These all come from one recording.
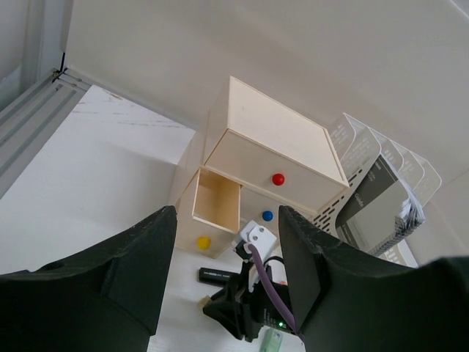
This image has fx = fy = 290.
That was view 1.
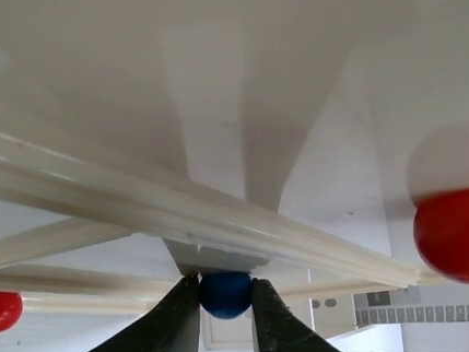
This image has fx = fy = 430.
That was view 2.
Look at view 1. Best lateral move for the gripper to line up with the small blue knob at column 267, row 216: right.
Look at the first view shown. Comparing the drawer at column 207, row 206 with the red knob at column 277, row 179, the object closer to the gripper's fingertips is the red knob.
